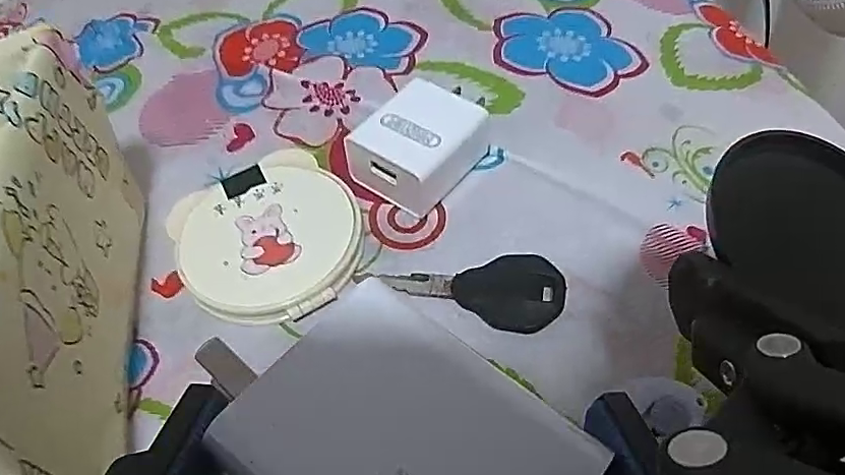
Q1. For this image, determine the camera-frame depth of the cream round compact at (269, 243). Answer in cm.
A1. From the lens, the cream round compact at (269, 243) is about 22.9 cm away.

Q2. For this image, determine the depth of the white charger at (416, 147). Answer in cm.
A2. From the lens, the white charger at (416, 147) is about 23.4 cm away.

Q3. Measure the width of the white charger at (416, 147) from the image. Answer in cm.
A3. The physical width of the white charger at (416, 147) comes out to 5.3 cm.

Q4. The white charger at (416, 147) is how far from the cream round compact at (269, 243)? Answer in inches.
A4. The white charger at (416, 147) lies at a distance from the cream round compact at (269, 243) of about 2.6 in.

